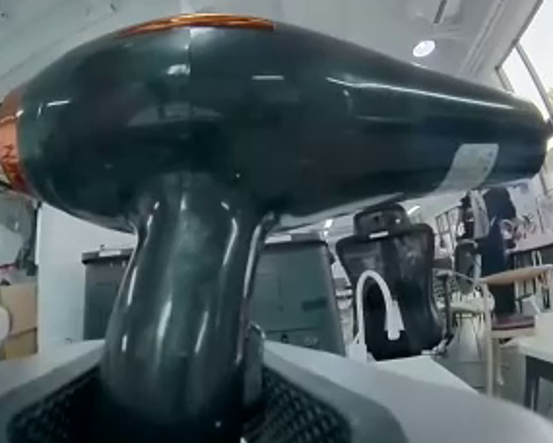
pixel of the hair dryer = 272,129
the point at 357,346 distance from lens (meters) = 0.962
